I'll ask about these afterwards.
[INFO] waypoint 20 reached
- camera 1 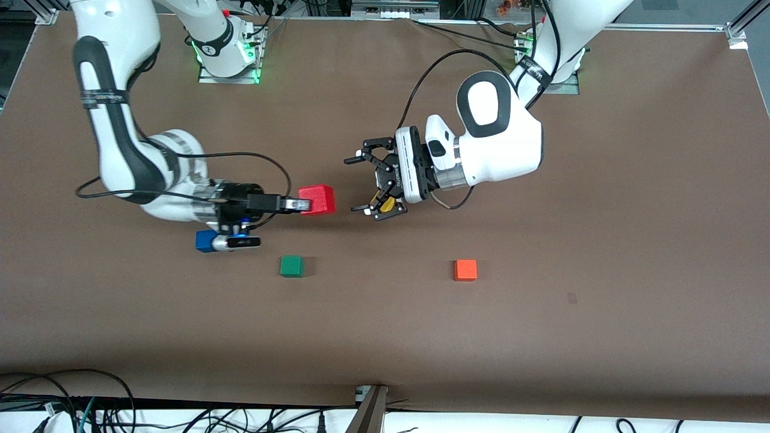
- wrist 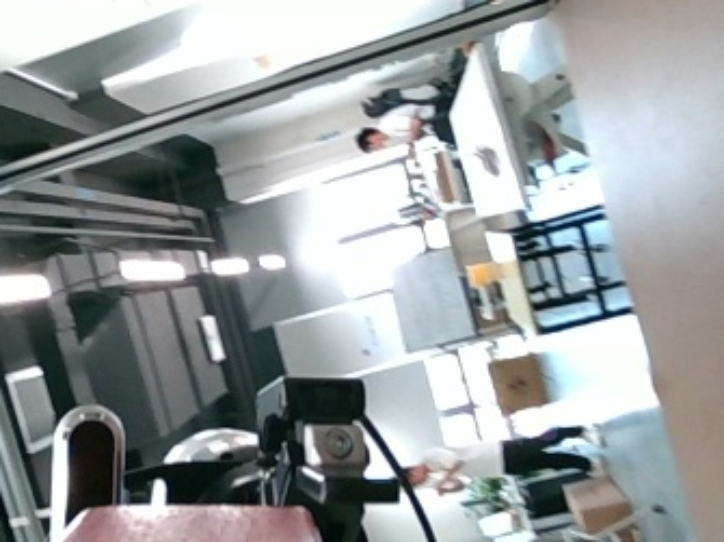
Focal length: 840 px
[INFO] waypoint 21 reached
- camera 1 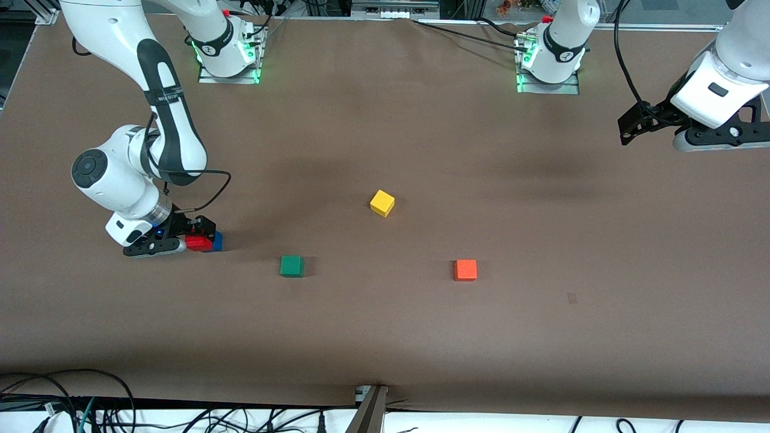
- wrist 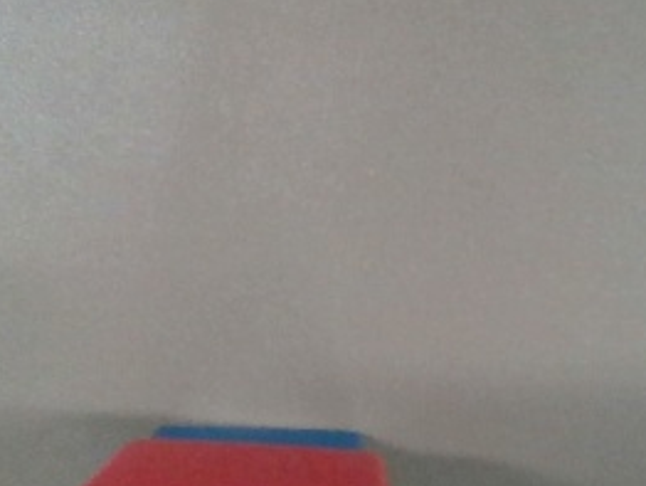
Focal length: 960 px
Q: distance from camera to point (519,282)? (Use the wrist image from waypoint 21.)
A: Its depth is about 23.1 centimetres.
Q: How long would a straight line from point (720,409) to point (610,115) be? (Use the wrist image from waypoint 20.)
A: I'd say 43.4 centimetres.
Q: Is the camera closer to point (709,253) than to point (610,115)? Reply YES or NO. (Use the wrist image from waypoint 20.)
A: YES
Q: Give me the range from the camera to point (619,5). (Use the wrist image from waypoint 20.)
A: Somewhere near 108.1 centimetres.
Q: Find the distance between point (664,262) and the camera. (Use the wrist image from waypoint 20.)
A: The depth is 119.0 centimetres.
